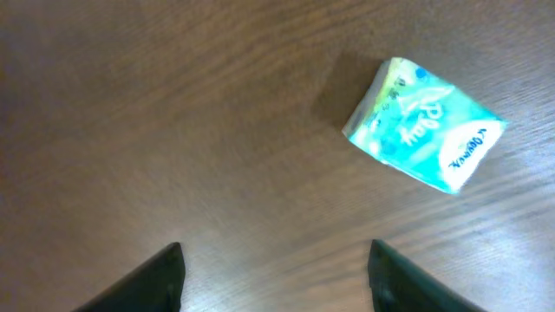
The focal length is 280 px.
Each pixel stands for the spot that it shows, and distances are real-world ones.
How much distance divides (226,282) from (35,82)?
198mm

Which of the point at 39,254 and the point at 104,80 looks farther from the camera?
the point at 39,254

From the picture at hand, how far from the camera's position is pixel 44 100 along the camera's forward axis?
19.5 centimetres

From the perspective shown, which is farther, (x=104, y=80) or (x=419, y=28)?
(x=104, y=80)

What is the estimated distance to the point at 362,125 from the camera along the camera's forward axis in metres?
0.16

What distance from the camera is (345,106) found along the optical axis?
18.3 cm

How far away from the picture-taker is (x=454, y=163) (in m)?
0.16

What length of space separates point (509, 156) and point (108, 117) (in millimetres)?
272

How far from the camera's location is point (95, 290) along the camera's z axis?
0.23 meters

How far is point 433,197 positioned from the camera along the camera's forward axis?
194 millimetres

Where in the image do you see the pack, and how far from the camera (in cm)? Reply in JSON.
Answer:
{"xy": [426, 134], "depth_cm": 15.8}

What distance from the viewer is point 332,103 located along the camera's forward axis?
183 mm

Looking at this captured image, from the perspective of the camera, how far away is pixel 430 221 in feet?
0.65

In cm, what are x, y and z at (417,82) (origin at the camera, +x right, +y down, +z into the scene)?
(7.5, -4.0, 15.1)

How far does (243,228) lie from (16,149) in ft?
0.58

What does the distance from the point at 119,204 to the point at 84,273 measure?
7.2 centimetres

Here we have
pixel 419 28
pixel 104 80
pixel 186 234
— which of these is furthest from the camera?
pixel 186 234

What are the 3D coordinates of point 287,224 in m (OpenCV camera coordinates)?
(0.007, 0.050, 0.205)
